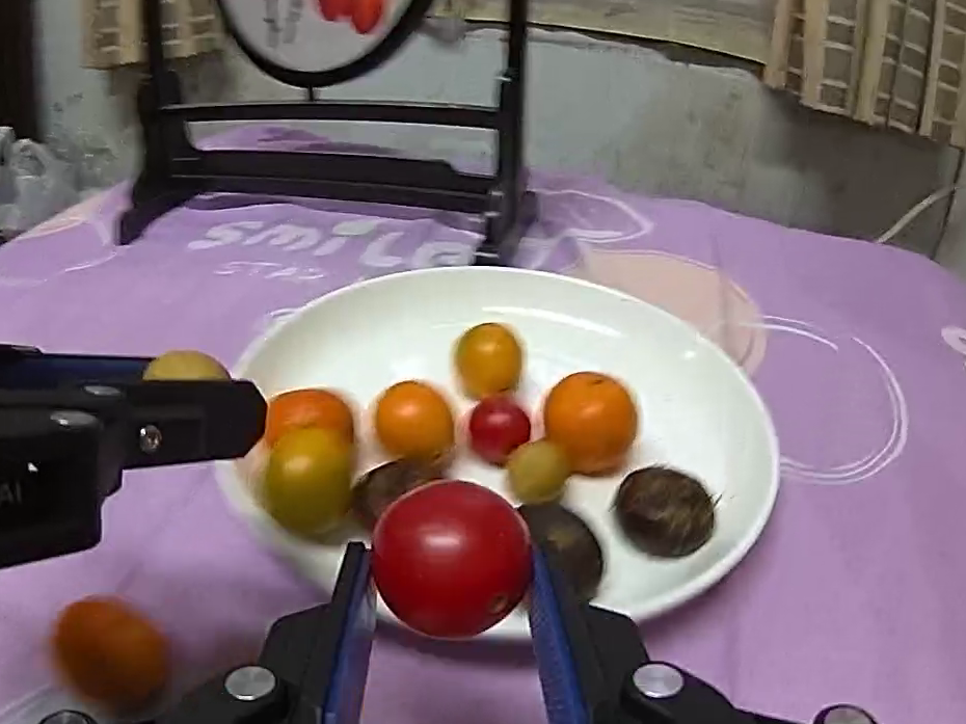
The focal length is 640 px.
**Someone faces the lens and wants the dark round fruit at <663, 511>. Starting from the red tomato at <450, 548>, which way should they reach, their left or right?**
left

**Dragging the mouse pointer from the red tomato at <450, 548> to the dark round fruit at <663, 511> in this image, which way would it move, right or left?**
right

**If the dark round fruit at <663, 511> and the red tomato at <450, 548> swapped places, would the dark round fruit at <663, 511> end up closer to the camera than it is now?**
yes

